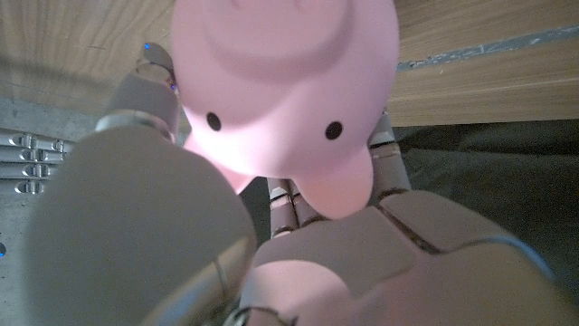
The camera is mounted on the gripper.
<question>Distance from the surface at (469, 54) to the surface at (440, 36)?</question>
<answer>3.0 centimeters</answer>
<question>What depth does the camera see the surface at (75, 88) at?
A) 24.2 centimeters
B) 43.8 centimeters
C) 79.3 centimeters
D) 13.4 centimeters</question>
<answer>A) 24.2 centimeters</answer>
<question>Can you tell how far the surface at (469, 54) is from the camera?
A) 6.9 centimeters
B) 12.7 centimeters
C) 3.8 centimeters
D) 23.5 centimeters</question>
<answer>B) 12.7 centimeters</answer>
